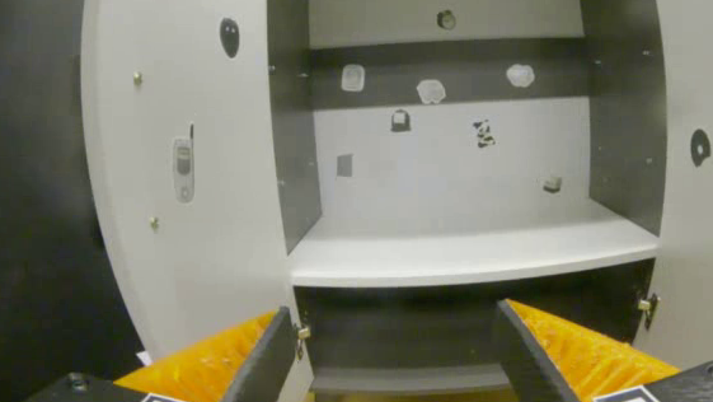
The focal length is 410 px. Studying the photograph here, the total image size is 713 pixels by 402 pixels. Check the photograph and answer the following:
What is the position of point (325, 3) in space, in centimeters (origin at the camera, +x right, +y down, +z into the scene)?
(-5.9, -37.4, 60.9)

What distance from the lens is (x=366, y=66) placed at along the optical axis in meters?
0.637

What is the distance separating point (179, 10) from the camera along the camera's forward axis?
23.6 cm

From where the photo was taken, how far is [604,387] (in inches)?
3.51

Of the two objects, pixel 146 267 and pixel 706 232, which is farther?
pixel 706 232

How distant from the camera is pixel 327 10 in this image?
613mm

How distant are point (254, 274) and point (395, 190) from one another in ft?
1.233

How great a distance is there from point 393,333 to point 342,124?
40.6cm

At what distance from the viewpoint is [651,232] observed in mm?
434

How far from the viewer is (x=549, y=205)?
67.3cm

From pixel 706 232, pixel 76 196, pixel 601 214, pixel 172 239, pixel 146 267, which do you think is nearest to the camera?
pixel 146 267

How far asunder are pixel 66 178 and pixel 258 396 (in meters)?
0.880

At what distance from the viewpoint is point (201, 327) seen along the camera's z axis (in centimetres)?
27.6

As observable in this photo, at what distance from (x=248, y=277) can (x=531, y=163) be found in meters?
0.522

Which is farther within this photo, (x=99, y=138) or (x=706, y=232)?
(x=706, y=232)

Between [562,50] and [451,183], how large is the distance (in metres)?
0.331

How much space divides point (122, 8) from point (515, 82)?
604 millimetres

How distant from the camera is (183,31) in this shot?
0.805 feet

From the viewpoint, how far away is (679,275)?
1.151ft

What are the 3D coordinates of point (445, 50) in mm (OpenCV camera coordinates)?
(145, -279, 612)

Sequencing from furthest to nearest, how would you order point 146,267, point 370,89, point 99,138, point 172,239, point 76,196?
point 76,196
point 370,89
point 172,239
point 146,267
point 99,138

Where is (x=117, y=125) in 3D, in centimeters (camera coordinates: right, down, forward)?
(-13.4, -4.1, 19.5)
